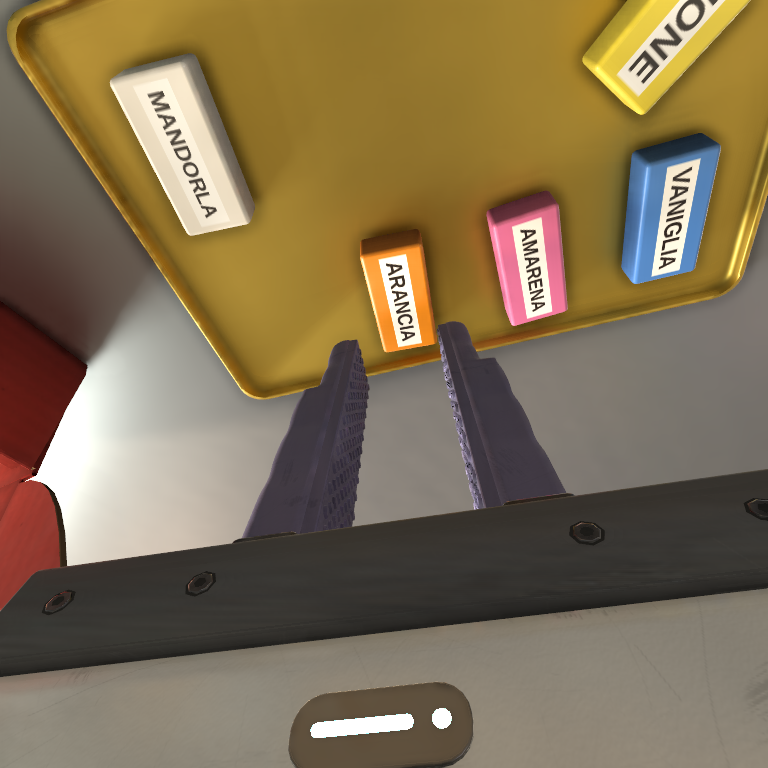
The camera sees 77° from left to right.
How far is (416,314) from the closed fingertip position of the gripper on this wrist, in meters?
0.034

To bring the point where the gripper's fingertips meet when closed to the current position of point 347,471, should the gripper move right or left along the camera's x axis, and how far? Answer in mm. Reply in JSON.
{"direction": "left", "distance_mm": 18}

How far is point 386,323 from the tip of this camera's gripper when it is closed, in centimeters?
3.4

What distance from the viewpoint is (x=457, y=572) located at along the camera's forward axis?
6.7cm

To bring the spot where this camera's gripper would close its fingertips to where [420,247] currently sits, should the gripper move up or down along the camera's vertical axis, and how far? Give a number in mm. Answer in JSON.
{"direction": "up", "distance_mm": 48}

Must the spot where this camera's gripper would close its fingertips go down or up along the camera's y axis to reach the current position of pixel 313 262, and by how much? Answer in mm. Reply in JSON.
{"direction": "up", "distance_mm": 47}

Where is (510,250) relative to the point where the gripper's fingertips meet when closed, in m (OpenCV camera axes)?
(0.048, -0.047, 0.003)

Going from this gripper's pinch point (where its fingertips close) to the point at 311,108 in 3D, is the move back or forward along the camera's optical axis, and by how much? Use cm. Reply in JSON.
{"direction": "back", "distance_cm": 2.4}

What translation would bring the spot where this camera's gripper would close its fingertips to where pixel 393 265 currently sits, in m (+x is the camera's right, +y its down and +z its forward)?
(-0.004, -0.041, 0.006)

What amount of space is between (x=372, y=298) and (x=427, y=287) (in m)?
0.026

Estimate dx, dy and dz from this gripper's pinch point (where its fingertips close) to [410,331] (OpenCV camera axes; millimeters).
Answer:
(5, -15, 32)

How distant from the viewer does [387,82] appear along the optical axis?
0.179m

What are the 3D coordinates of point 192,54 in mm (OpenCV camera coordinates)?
(-67, -115, 167)

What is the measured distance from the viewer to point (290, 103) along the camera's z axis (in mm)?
183

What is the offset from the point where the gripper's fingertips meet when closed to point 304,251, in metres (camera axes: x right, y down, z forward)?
(-0.045, -0.051, 0.018)

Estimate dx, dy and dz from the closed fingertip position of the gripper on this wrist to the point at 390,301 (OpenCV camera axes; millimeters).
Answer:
(-5, -27, 19)

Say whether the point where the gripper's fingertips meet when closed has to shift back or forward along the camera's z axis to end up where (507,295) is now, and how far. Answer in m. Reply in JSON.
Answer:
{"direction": "forward", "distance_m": 0.020}

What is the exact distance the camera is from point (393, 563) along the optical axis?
7.1 centimetres

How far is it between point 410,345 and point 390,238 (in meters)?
0.056
